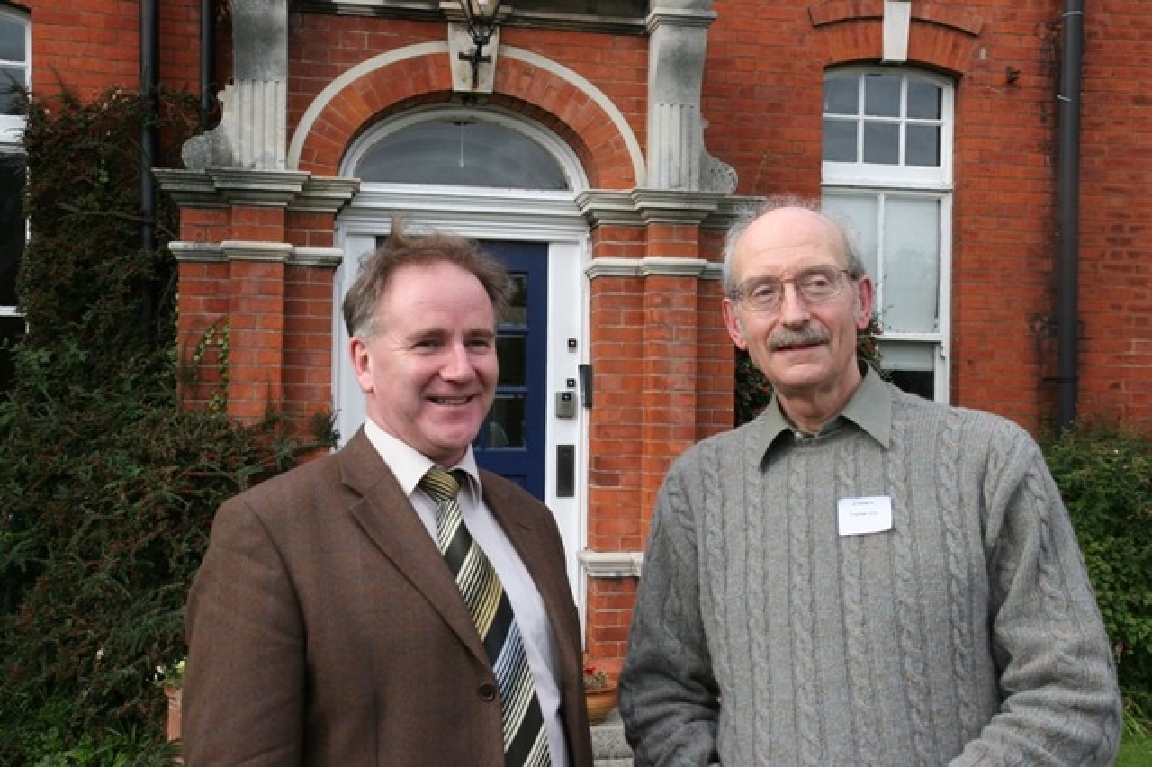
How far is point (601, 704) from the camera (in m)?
4.844
